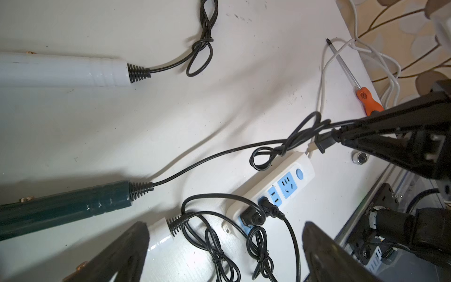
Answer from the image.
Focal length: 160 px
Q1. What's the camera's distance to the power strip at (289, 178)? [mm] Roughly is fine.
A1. 283 millimetres.

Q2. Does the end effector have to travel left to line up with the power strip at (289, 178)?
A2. No.

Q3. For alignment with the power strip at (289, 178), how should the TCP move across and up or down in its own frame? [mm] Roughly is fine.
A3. Right by 116 millimetres; down by 97 millimetres.

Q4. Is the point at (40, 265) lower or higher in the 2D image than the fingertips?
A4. Lower.

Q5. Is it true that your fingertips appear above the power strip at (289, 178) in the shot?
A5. No.

